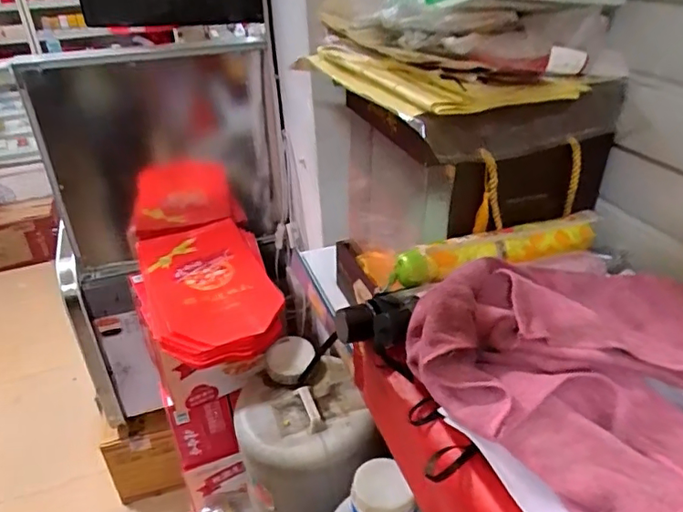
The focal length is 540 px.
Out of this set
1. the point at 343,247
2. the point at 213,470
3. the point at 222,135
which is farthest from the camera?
the point at 222,135

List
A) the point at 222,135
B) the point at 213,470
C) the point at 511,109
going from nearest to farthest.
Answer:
the point at 511,109
the point at 213,470
the point at 222,135

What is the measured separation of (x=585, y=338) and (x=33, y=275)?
2.661 m

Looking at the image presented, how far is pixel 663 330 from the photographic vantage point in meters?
0.501

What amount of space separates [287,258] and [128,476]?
893 millimetres

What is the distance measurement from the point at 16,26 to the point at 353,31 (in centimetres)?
227.2

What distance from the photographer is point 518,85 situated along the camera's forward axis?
54.9cm

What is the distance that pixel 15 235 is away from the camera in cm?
249.7

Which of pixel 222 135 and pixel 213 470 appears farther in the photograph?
pixel 222 135

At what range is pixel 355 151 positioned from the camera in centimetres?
95.4

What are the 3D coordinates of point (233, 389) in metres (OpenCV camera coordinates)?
(-0.235, 0.291, 1.174)

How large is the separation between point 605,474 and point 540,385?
0.243 ft

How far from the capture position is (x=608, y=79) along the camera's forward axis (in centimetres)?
60.9

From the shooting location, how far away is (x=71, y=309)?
1.342m

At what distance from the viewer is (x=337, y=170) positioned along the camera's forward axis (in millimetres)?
1056

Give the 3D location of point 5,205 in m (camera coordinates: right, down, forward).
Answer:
(-1.562, -0.236, 2.504)

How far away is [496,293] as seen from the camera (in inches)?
18.76

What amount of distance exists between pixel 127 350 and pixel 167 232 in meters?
0.334

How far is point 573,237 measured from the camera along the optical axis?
612 mm

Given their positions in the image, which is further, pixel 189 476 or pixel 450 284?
pixel 189 476

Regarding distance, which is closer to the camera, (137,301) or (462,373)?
(462,373)

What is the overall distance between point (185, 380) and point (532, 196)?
792mm

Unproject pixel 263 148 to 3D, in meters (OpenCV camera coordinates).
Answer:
(-0.289, -0.403, 2.006)
